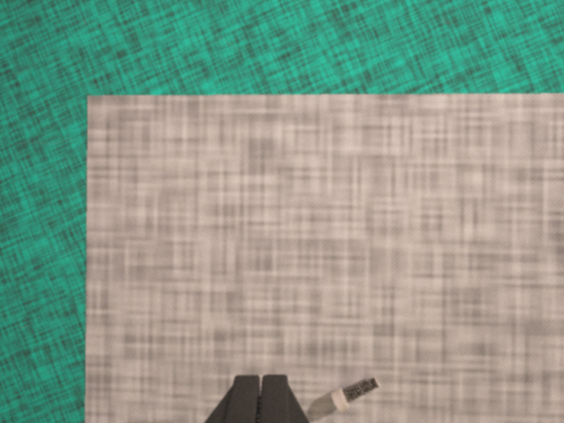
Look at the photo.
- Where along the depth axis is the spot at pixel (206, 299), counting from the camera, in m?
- 0.184 m
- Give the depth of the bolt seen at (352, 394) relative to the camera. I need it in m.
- 0.177 m
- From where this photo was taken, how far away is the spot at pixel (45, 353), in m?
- 0.187 m
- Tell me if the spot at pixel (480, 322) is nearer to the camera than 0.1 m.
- no
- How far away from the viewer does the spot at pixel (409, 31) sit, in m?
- 0.179 m
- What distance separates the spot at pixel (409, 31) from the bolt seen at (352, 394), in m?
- 0.177 m
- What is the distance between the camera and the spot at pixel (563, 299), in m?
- 0.179 m
